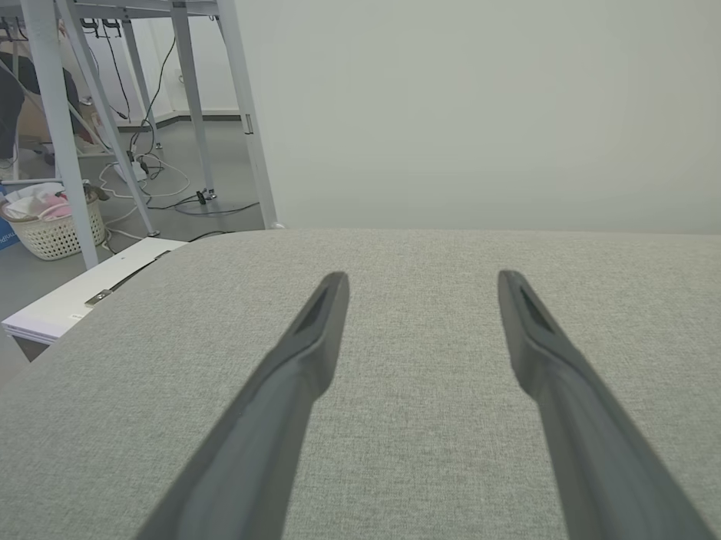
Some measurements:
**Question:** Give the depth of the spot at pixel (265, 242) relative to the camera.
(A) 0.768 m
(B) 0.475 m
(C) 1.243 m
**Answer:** (B) 0.475 m

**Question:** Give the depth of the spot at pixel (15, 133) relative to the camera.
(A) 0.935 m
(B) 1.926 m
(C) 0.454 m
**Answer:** (B) 1.926 m

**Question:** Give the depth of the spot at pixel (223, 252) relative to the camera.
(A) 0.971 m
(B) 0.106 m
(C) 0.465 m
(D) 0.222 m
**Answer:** (C) 0.465 m

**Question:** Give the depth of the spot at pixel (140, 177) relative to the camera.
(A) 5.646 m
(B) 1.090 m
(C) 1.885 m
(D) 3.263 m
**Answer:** (C) 1.885 m

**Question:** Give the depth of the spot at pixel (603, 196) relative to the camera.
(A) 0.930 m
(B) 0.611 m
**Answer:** (B) 0.611 m

